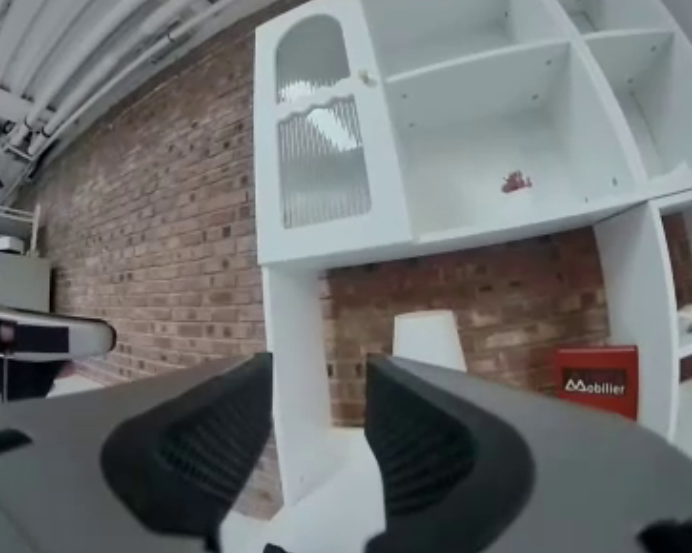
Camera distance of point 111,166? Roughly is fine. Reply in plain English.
Its depth is about 1.36 m.
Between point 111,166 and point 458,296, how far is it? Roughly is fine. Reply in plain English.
roughly 1.97 m
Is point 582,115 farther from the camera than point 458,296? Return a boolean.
false
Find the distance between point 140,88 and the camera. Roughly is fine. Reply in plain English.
Its depth is about 1.33 m.
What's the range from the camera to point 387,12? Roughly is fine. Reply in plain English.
Approximately 0.57 m.
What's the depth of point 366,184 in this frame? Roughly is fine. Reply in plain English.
Somewhere near 0.48 m.
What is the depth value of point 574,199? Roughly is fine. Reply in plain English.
Around 0.57 m.
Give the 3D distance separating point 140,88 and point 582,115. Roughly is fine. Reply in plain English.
Straight line: 2.21 m.
